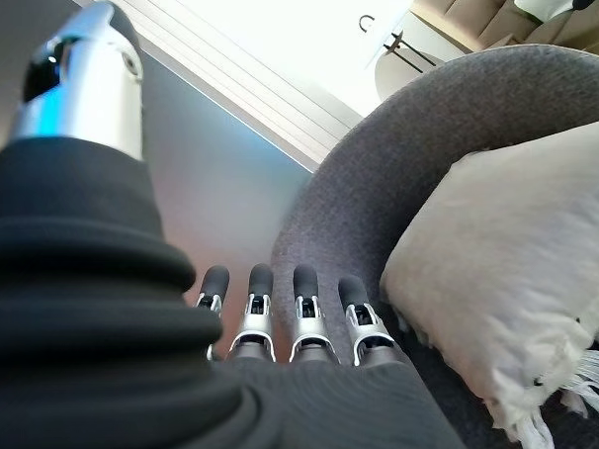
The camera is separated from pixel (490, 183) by 19.8 in.
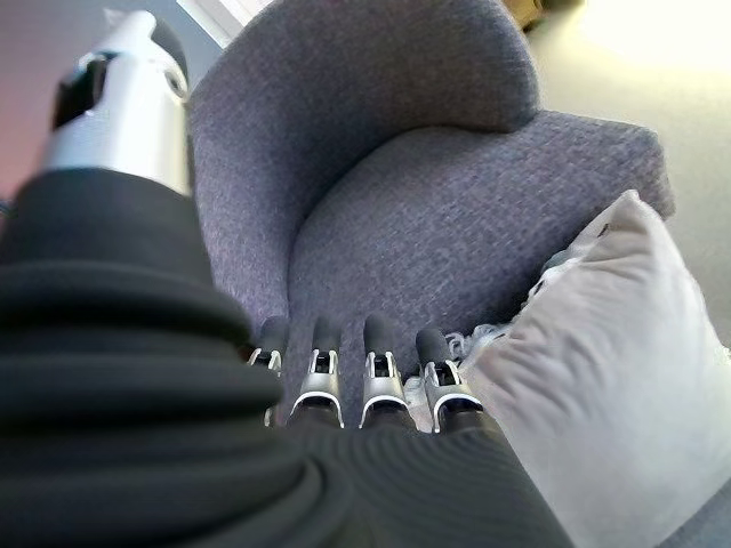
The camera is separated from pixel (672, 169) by 33.3 in.
